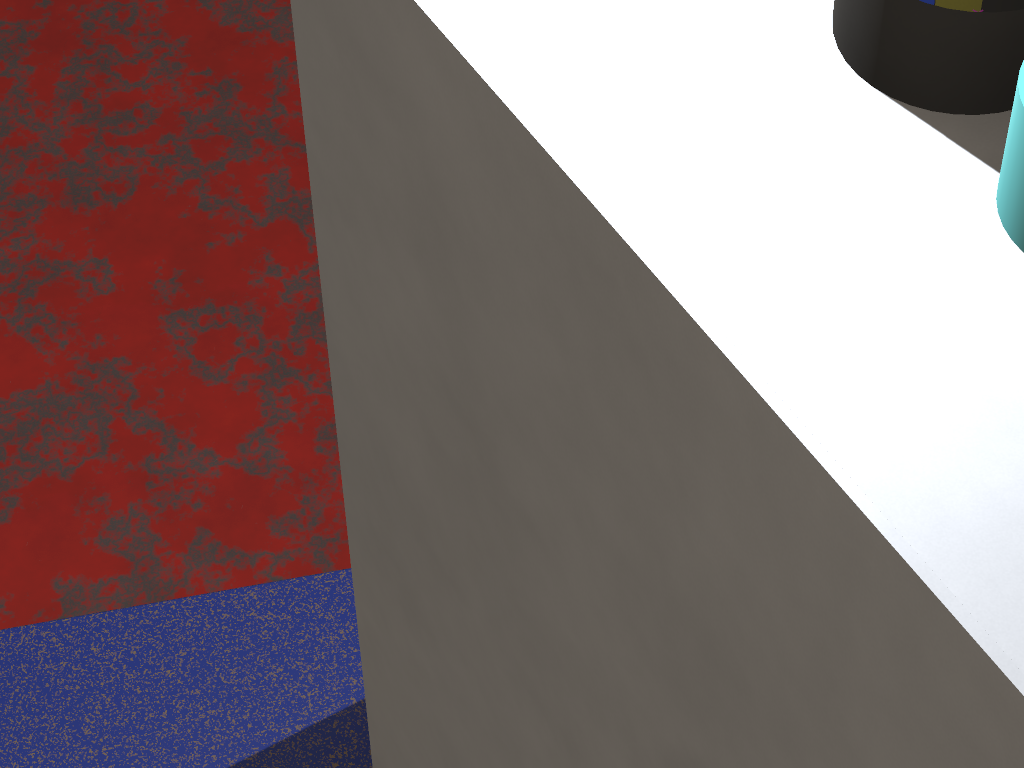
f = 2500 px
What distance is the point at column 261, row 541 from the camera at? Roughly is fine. 7 feet
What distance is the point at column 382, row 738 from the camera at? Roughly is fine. 4 feet
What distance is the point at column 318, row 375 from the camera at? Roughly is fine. 8 feet
